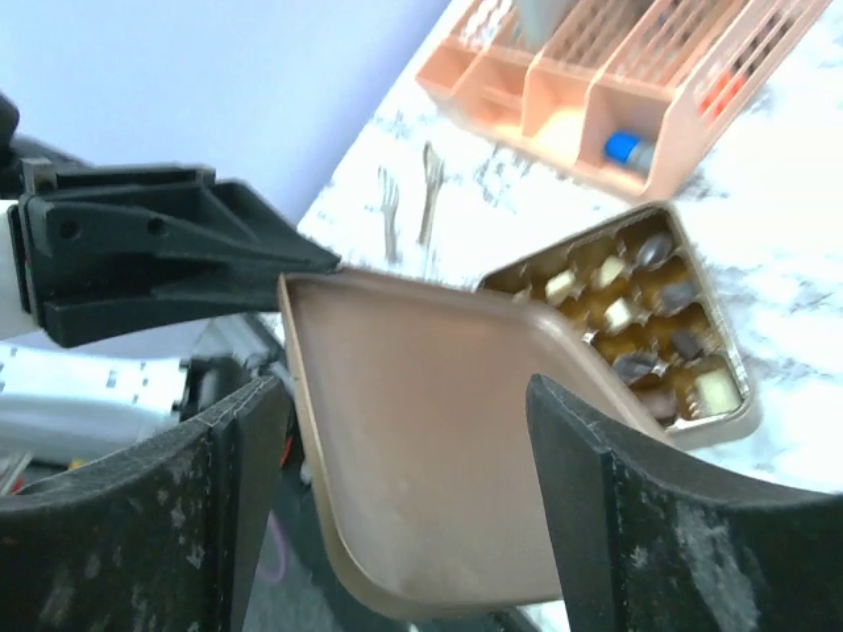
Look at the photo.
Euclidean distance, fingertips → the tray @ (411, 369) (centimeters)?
8.3
